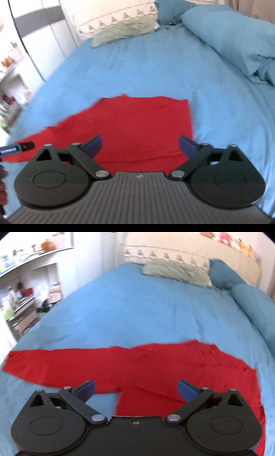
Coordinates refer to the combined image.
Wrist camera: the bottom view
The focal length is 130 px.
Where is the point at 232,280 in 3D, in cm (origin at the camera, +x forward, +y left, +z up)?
(91.0, -99.8, 74.3)

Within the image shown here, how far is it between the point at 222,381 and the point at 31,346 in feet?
2.014

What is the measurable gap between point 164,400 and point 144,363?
0.344 ft

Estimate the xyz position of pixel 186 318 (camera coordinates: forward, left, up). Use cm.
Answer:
(51.2, -21.3, 14.4)

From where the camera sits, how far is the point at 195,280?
89.9cm

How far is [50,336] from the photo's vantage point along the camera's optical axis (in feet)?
1.237

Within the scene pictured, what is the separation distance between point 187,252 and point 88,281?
1.061 meters

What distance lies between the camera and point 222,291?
3.041ft

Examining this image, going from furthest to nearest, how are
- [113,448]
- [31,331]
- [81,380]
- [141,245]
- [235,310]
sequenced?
[141,245]
[235,310]
[31,331]
[81,380]
[113,448]

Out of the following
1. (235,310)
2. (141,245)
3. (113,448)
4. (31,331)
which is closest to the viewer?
(113,448)

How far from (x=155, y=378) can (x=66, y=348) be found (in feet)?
0.899

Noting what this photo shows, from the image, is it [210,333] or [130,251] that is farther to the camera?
[130,251]

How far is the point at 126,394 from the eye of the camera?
0.269m

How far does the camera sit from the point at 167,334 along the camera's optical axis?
0.428m

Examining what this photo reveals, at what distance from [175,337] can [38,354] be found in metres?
0.453

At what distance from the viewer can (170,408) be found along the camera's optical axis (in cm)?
24.9

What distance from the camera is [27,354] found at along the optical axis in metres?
0.307

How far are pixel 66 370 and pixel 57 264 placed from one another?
0.728 m

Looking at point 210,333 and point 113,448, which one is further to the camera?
point 210,333

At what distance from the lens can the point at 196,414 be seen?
6.0 centimetres

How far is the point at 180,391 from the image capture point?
0.127m

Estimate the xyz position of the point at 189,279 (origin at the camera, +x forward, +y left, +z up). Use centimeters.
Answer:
(90.6, -45.2, 62.5)

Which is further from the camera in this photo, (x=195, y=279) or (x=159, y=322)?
(x=195, y=279)
